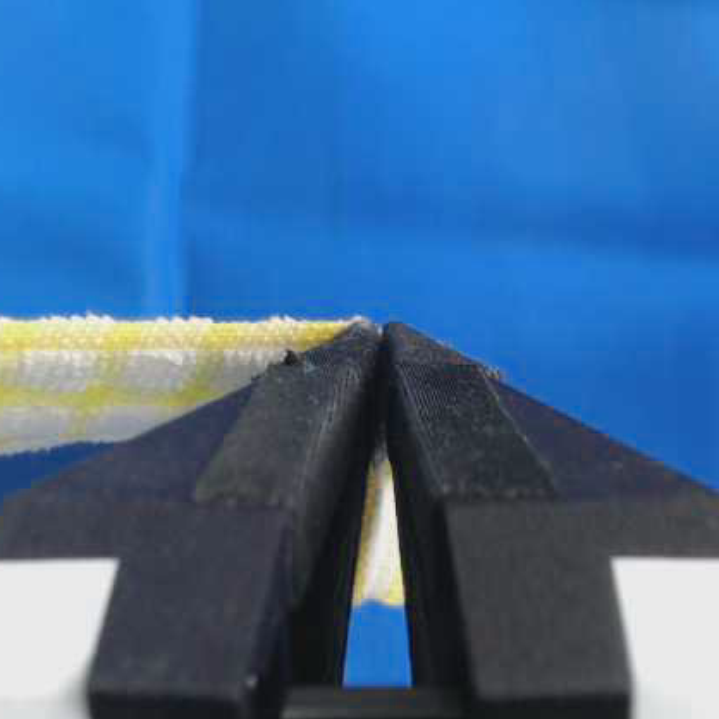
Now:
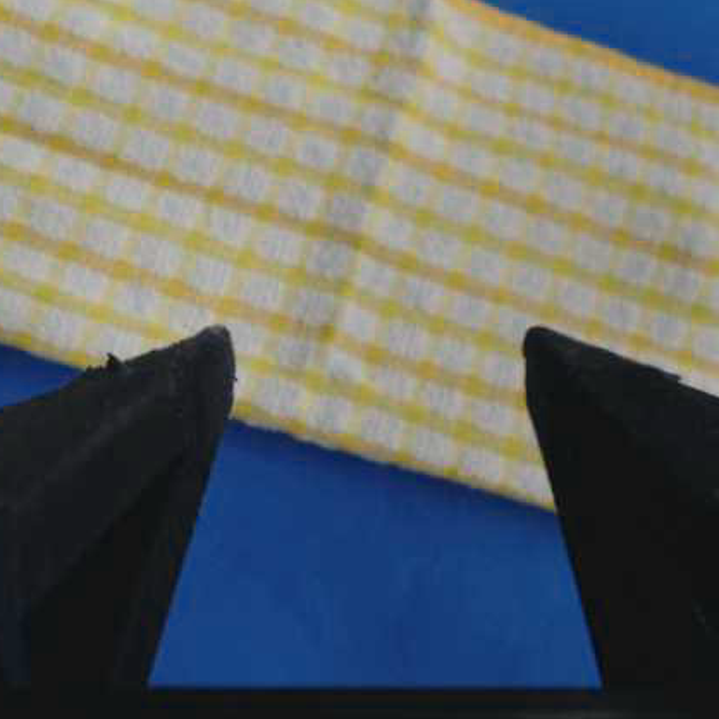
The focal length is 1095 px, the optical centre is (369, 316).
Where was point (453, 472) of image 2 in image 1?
out of view
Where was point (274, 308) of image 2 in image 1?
out of view
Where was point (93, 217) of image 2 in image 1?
out of view
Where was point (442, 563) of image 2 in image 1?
out of view
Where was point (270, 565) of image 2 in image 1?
out of view
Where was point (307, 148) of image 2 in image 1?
out of view
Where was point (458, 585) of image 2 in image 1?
out of view
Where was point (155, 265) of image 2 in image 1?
out of view
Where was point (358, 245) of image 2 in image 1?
out of view
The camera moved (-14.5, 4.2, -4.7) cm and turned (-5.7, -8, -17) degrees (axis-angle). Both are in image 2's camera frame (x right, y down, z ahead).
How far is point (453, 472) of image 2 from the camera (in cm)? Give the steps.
In image 1: out of view, so can't triangulate
Estimated depth ~ 27.6 cm
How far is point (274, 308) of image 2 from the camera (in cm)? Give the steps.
In image 1: out of view, so can't triangulate
Estimated depth ~ 27.8 cm
